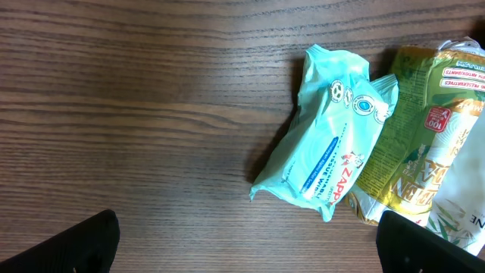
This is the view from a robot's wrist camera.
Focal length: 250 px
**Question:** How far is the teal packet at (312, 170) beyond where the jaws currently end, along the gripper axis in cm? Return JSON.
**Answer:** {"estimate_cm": 7.7}

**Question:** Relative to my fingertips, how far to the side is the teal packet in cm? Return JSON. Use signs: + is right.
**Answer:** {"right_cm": 5.0}

